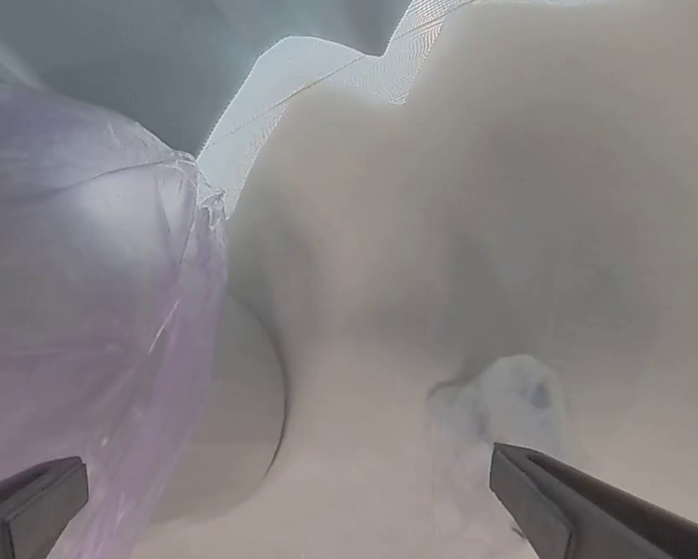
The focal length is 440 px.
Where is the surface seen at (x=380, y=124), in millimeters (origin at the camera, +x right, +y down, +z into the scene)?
(29, -131, 362)

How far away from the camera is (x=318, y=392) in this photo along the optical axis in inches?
12.07

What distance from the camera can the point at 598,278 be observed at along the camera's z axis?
0.263 meters

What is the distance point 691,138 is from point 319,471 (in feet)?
1.134

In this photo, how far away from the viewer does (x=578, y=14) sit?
1.060 ft

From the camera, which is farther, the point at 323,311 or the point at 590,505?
the point at 323,311

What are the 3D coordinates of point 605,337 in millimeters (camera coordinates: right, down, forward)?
(156, 36, 251)

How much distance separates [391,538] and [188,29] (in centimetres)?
40.8

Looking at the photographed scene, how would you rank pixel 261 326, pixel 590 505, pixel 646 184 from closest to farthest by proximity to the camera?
1. pixel 590 505
2. pixel 646 184
3. pixel 261 326

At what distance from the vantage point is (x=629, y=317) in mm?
249

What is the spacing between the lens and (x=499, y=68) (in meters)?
0.336

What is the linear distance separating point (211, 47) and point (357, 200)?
0.190 metres

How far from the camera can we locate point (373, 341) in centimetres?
30.5

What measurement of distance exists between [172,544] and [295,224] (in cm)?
28.1

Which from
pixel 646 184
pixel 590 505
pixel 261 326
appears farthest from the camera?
pixel 261 326

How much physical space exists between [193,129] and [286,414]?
0.842 feet

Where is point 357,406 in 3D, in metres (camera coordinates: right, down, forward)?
(0.007, 0.085, 0.294)

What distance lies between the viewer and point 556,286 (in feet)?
0.890

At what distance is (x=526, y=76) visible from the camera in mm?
325

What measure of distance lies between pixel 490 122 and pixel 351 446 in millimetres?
257

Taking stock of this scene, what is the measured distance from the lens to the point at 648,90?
283mm

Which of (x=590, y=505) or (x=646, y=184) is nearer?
(x=590, y=505)

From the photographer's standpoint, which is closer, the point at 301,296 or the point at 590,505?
the point at 590,505
